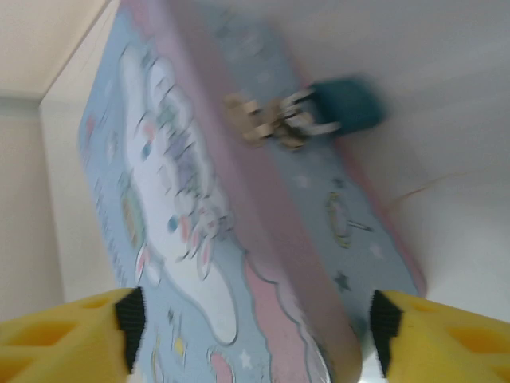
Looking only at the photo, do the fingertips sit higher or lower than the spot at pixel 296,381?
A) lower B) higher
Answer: B
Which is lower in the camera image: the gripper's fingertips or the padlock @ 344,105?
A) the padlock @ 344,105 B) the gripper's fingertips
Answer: B
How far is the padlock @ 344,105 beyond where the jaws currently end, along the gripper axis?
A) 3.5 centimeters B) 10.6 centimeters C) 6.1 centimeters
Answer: C
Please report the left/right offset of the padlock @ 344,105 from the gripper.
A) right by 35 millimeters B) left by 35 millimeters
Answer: A
